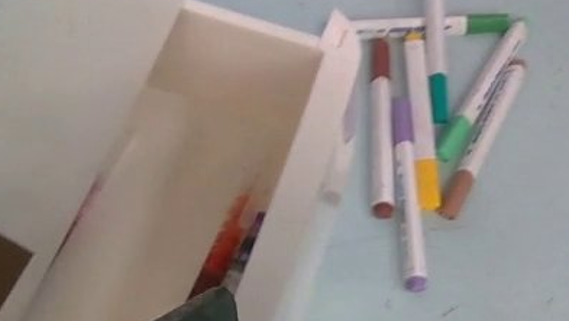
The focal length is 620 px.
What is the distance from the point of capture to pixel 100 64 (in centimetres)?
20.6

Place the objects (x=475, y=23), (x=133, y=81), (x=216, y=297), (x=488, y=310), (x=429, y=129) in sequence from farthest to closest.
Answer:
1. (x=475, y=23)
2. (x=429, y=129)
3. (x=488, y=310)
4. (x=133, y=81)
5. (x=216, y=297)

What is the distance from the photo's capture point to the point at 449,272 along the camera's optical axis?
1.138ft

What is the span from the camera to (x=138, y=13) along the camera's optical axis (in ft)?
0.724

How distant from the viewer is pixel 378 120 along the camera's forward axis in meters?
0.388

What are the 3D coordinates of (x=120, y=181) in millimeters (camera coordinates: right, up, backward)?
(-68, -10, -291)

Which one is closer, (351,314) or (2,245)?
(2,245)

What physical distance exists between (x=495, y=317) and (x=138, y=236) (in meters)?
0.195

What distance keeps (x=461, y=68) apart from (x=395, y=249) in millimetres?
135

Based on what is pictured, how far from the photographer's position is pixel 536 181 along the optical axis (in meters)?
0.368

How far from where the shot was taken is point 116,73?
21.5 cm

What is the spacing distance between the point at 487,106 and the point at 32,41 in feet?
0.938

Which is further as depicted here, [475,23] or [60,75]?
[475,23]

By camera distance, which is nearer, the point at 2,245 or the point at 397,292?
the point at 2,245

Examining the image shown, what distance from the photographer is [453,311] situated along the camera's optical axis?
0.336 meters

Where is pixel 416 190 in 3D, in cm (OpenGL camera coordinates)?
(7.8, -1.7, -36.1)

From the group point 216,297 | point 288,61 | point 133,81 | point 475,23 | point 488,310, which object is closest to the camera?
point 216,297

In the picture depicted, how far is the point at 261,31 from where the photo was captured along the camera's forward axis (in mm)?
244

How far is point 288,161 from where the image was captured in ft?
0.717

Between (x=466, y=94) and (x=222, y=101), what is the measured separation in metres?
0.178

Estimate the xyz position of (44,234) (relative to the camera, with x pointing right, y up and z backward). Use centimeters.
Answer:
(-6.7, -2.2, -19.5)

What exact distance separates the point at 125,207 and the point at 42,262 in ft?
0.295

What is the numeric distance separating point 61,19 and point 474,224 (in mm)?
255
